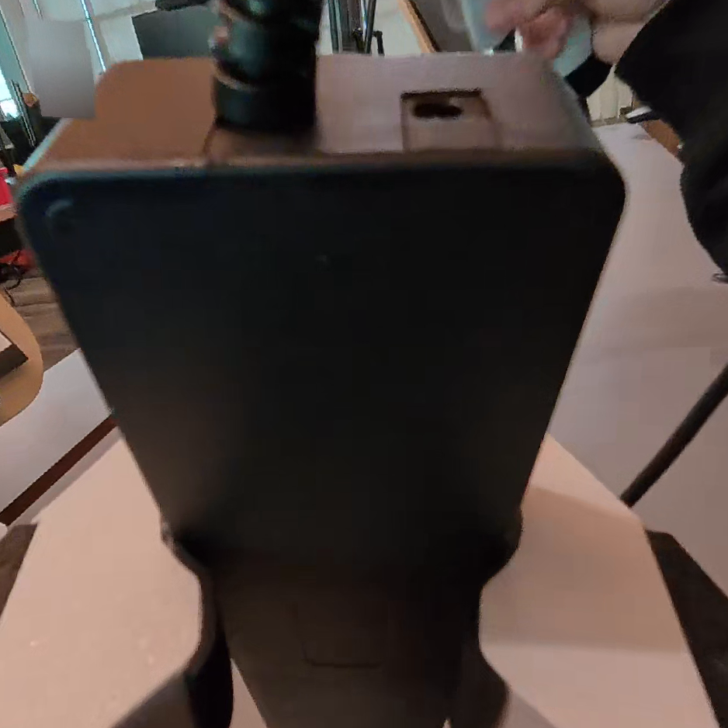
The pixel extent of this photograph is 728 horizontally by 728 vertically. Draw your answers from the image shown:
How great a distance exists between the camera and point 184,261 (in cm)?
5.2

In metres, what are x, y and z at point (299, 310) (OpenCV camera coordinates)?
(-0.006, -0.004, 0.056)

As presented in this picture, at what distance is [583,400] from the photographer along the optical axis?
1.454 ft

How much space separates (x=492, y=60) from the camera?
61mm

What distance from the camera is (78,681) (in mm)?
64

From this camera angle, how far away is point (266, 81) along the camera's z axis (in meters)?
0.050

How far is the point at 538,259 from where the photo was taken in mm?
53

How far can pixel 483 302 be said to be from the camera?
56 millimetres

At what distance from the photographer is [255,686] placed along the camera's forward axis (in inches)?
4.29

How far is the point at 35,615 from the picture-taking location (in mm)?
73
